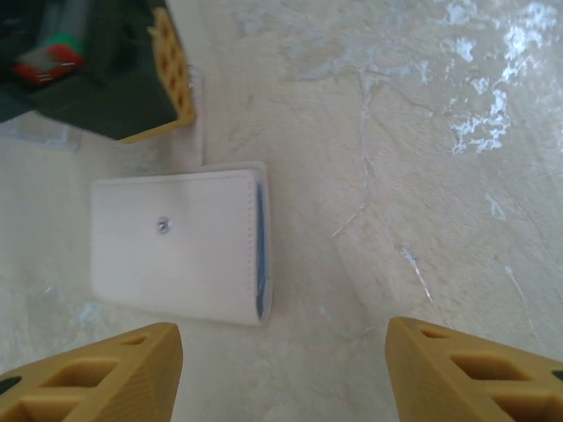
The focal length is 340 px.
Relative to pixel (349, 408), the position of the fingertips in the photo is higher.
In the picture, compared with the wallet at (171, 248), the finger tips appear lower.
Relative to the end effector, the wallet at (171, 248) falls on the left.
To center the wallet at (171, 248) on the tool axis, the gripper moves 5.6 cm left and 2.3 cm down.
